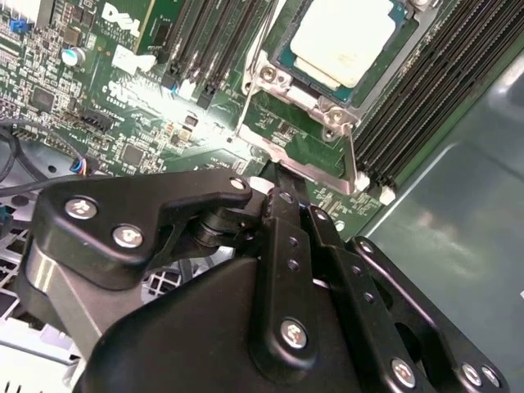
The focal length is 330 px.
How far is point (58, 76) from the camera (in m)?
0.182
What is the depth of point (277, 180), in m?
0.146
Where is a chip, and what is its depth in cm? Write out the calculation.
Pixel: (42, 100)
Opposite edges: (32, 96), (52, 103)
Apparent size = sqrt((52 - 32)**2 + (103 - 96)**2) = 21 px
True size ~ 1.2 cm
Distance = focal length * true size / apparent size = 330 * 1.2 / 21 = 18.9 cm
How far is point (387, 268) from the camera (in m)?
0.112
